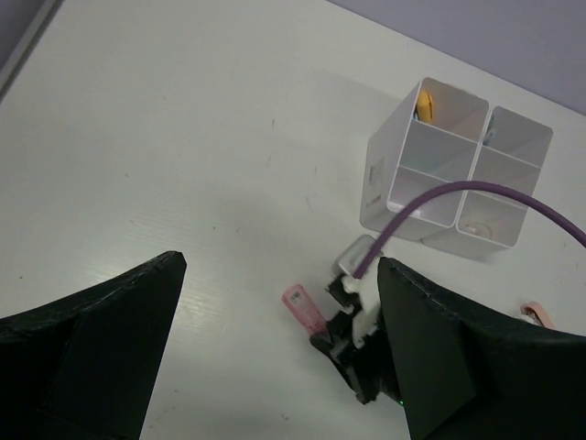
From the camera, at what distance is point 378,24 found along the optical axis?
60.6 cm

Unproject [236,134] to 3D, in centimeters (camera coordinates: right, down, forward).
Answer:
(-7.3, -11.5, 46.4)

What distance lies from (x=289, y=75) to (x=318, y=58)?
6.2 centimetres

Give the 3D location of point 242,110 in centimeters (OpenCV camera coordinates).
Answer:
(-6.7, -14.9, 47.6)

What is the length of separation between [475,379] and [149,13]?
56.6 centimetres

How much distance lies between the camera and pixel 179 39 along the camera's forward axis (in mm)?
482

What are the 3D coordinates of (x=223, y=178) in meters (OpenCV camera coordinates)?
(-0.085, -0.055, 0.441)

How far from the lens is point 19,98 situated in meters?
0.399

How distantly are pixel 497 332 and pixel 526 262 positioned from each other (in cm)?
57.2

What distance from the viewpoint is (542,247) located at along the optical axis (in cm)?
56.2

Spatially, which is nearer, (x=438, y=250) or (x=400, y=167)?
(x=400, y=167)

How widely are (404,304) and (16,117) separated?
18.19 inches

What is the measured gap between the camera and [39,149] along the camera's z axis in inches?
15.32

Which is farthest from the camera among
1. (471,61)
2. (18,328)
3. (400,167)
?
(471,61)

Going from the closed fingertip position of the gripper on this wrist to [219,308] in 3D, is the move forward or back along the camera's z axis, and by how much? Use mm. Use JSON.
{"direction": "forward", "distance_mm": 246}

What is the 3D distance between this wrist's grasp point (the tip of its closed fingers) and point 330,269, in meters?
0.304

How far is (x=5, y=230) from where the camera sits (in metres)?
0.358

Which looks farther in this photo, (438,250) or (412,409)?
(438,250)

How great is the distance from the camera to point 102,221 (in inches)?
15.21

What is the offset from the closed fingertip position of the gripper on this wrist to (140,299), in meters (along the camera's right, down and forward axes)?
(-0.041, 0.007, -0.039)

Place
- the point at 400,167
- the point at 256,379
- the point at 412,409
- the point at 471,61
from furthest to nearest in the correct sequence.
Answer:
1. the point at 471,61
2. the point at 400,167
3. the point at 256,379
4. the point at 412,409

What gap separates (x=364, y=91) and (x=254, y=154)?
0.707ft

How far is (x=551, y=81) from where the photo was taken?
652 millimetres

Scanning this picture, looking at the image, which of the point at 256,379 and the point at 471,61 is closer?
the point at 256,379

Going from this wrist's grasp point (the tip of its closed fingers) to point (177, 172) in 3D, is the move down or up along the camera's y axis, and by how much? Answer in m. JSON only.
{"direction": "up", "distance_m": 0.076}

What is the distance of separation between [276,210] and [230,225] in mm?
60

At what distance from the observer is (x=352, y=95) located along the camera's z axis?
0.540 m
